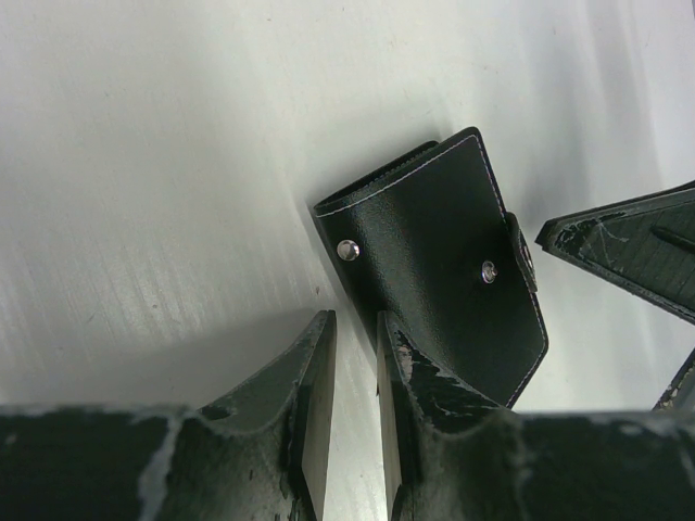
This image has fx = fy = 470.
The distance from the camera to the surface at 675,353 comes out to 347 millimetres.
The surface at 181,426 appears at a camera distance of 35 millimetres.
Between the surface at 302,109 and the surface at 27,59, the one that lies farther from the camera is the surface at 302,109.
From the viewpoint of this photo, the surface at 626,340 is 292 millimetres away.
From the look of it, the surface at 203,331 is 129 millimetres from the camera.
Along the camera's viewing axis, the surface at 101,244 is 115 millimetres out.
